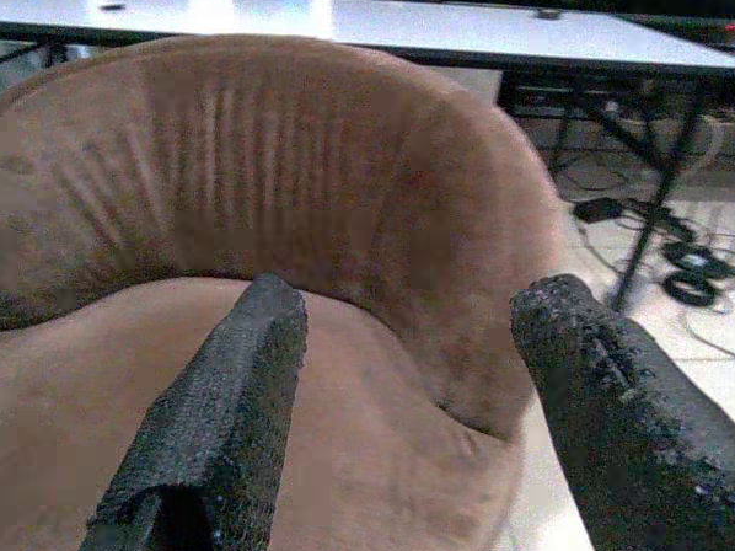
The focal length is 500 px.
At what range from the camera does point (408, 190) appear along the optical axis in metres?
0.691

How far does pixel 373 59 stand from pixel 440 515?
637 mm

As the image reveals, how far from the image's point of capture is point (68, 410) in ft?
1.905

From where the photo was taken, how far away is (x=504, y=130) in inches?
26.18

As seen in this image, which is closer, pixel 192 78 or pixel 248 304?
pixel 248 304

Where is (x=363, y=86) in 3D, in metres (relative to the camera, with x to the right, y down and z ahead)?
(-0.006, -0.283, 0.742)

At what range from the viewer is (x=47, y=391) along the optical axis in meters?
0.603

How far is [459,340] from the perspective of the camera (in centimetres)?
58.6

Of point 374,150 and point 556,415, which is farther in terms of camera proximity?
point 374,150

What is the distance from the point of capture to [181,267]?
841mm

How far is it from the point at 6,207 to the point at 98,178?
121 mm

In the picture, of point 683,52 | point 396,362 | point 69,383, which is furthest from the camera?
point 683,52

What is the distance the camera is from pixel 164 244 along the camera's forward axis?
814 millimetres

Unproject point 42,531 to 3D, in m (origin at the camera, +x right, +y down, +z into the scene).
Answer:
(-0.311, 0.245, 0.487)

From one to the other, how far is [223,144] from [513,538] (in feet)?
2.728

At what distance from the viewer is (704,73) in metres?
0.918

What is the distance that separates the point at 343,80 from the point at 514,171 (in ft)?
1.008

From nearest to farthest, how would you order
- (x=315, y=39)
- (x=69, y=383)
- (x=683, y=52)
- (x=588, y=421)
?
(x=588, y=421) < (x=69, y=383) < (x=315, y=39) < (x=683, y=52)

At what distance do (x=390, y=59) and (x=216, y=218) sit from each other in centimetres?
37.1

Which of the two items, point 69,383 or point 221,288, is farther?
point 221,288

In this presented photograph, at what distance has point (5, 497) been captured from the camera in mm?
508

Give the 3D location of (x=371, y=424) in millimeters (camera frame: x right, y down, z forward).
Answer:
(6, 180, 607)

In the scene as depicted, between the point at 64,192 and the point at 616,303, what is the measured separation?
124.1cm
